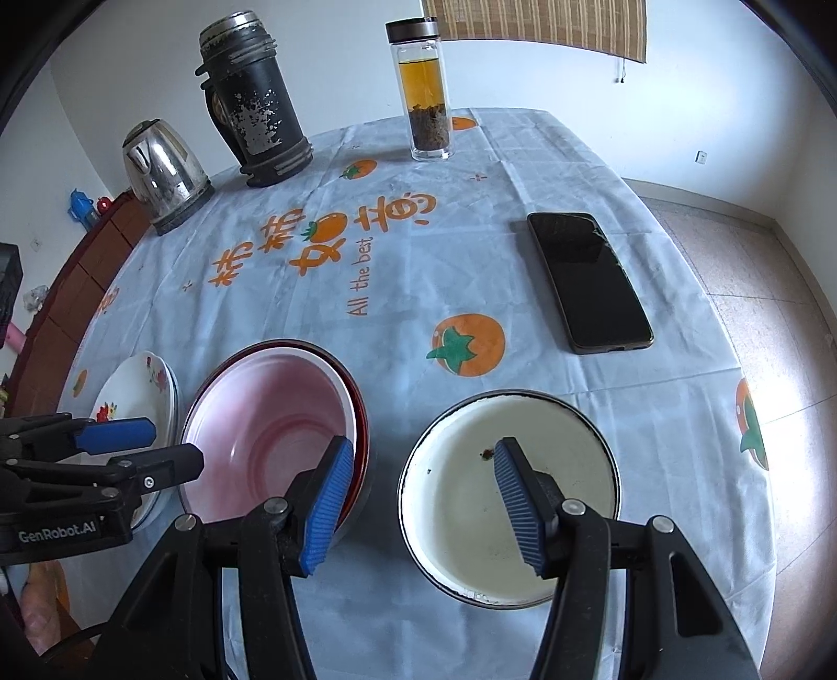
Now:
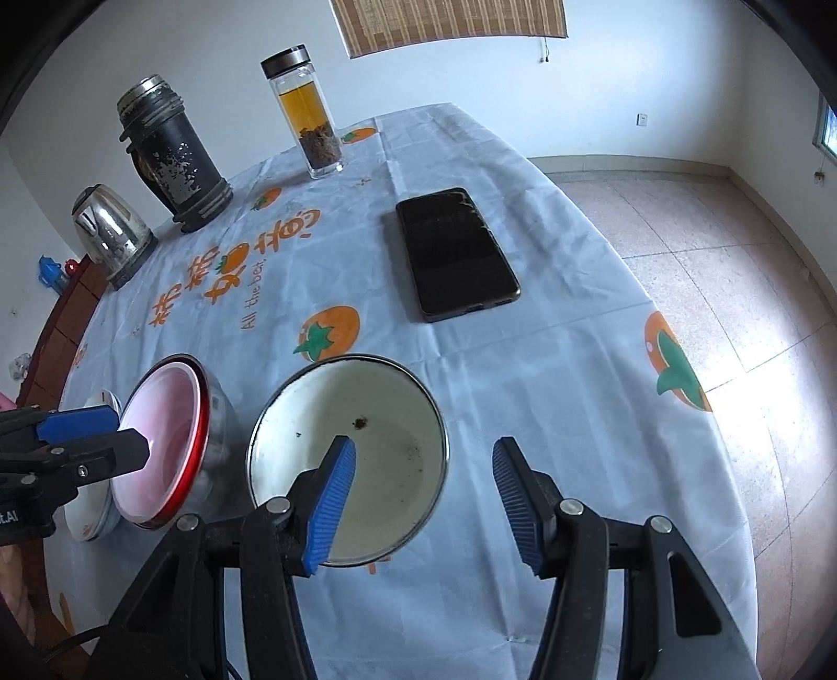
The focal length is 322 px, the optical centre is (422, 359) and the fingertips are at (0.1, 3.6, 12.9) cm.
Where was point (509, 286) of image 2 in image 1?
[645, 333]
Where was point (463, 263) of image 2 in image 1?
[607, 300]
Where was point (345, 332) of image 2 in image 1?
[489, 347]
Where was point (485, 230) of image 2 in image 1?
[620, 268]
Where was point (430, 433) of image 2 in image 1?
[595, 476]
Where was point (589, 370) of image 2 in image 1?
[699, 424]
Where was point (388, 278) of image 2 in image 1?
[529, 295]
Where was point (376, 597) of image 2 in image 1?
[517, 626]
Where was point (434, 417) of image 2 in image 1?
[606, 462]
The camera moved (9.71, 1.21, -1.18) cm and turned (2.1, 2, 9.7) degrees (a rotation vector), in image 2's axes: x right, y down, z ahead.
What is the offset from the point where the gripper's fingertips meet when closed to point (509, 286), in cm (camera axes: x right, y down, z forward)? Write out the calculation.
Match in image 1: (645, 333)
Lens distortion: too large to triangulate
Estimated depth ≈ 22.3 cm
Right of the camera ≈ 6.3 cm
Down from the camera ≈ -5.3 cm
Offset = (right, down, depth) - fingertips = (6.3, -5.3, 22.3) - (0.1, 3.6, 12.9) = (6.2, -8.9, 9.4) cm
Is that point where the fingertips would close? no
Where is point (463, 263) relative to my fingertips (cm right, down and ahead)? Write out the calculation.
Match in image 1: (607, 300)
Lens distortion: too large to triangulate
Estimated depth ≈ 24.3 cm
Right of the camera ≈ 3.3 cm
Down from the camera ≈ -7.5 cm
Offset = (right, down, depth) - fingertips = (3.3, -7.5, 24.3) - (0.1, 3.6, 12.9) = (3.2, -11.1, 11.4) cm
Is that point where the fingertips would close? no
